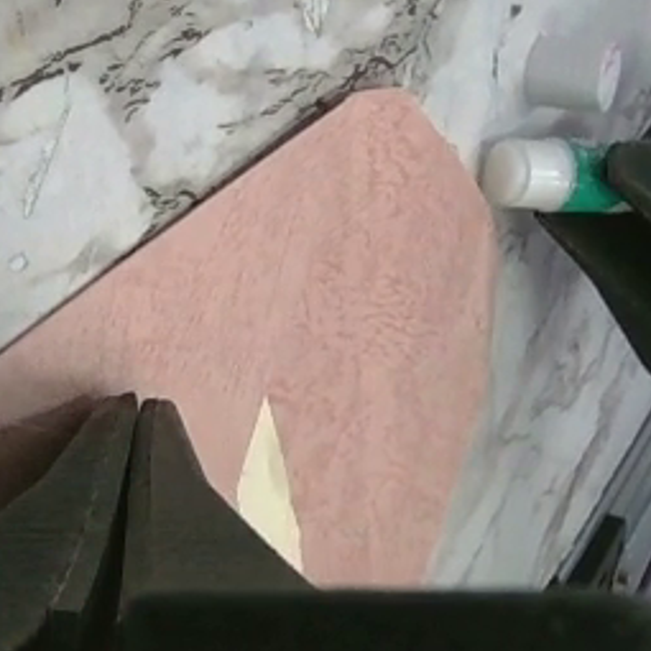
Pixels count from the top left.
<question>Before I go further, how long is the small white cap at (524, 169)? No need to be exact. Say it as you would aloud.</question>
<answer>Twenty-five millimetres.</answer>
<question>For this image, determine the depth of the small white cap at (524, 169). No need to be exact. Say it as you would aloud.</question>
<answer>Two hundred fifty-eight millimetres.</answer>
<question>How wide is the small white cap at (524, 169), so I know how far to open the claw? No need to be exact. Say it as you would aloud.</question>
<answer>Eighteen millimetres.</answer>
